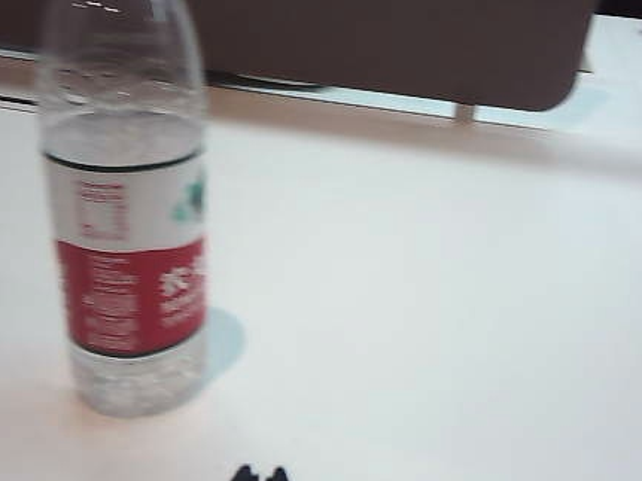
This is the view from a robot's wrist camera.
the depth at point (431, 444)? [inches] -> 12.4 inches
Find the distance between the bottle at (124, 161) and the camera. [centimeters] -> 25.9 centimeters
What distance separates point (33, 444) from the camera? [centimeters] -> 30.1 centimeters
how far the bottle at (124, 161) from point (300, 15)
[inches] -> 18.9 inches
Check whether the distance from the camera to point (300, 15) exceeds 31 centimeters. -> Yes
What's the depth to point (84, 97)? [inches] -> 9.8 inches
